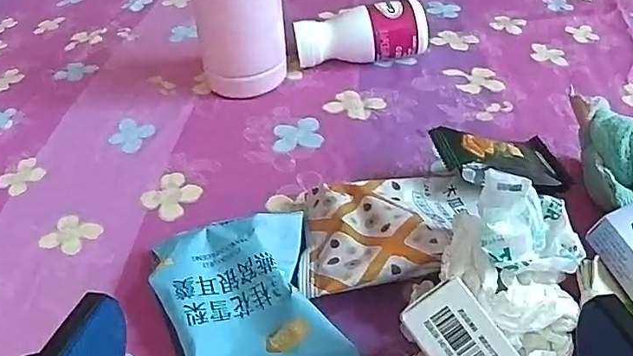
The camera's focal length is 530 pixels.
Prompt: relative to the blue snack bag at (255, 343), is the small white bottle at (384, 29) left or right in the picture?
Response: right

Prompt: For grasp planning: is the width of the small white bottle less than 9.1 centimetres?
Response: yes

Prompt: From where the camera sits, is the small white bottle closer or farther than the blue snack bag at (255, 343)?
Response: farther

Prompt: Compared with the small white bottle, is the blue snack bag at (255, 343) down or up in the picture?
Response: down

